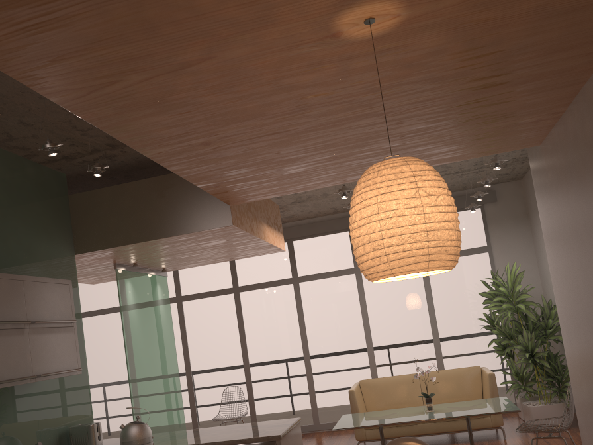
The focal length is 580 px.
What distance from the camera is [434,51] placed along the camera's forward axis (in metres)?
2.79

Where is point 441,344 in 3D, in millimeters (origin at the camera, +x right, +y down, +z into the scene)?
(2212, 1867, 8851)

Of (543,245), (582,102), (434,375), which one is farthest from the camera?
(543,245)

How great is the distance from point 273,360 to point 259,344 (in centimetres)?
35

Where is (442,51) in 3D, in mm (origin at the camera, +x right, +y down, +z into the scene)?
(673, -781, 2805)

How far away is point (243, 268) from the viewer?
31.7 ft

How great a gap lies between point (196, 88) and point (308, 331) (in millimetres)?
6956

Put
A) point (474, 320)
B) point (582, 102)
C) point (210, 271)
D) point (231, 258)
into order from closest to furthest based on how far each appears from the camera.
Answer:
point (582, 102) → point (231, 258) → point (474, 320) → point (210, 271)

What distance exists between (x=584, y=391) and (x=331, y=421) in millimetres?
5159

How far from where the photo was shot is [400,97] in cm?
327

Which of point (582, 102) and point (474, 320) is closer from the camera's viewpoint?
point (582, 102)

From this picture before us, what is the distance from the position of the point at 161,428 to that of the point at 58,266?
245cm

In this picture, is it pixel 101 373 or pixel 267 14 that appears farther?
pixel 101 373

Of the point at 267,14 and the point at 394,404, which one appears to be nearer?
the point at 267,14

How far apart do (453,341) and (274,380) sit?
2.89 meters

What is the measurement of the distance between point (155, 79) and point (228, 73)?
12.7 inches

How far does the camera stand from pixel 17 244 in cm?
463

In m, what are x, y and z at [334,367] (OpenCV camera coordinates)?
(0.60, 2.30, 9.11)

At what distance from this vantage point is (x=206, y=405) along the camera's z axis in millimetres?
9421

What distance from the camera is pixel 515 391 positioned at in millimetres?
8529

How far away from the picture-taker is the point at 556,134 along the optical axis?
4249 mm

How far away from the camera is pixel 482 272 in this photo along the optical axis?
8.90 m

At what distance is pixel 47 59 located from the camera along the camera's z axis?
7.59 ft
